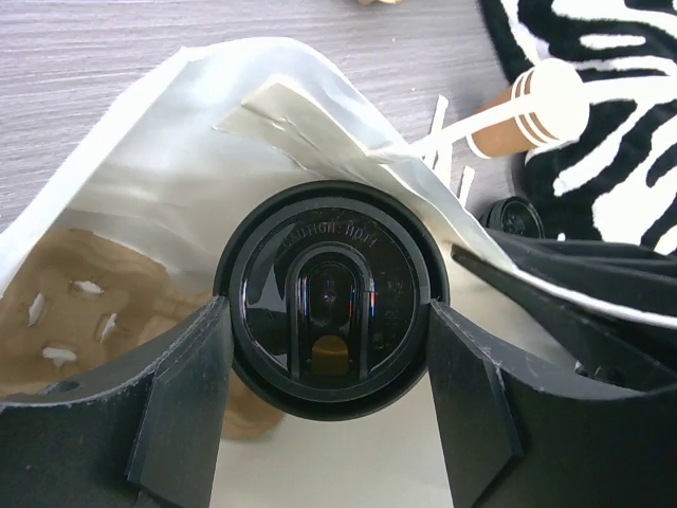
Input: Estimate the camera's range to the spot at pixel (96, 41). Give it in metres.
Output: ~0.367 m
Input: From this vantage point, how far off is the spot at pixel (469, 349)? Give it in metres.
Output: ~0.095 m
Input: Distance of the spot at pixel (630, 39) from the lens? Give it in metres.
Output: ~0.474 m
Input: Which object, the spot at pixel (323, 404) or the spot at pixel (442, 334), has more distance to the camera?
Output: the spot at pixel (323, 404)
Input: So how far away from us is the spot at pixel (458, 358) in this picture? Give it in metres.
Output: ~0.103 m
Input: distance from camera to the spot at pixel (208, 467)? Give it in metres.
Output: ~0.111 m
Input: How far is the spot at pixel (96, 41) located from the spot at pixel (323, 404)? Give it in metres.
Output: ~0.391 m
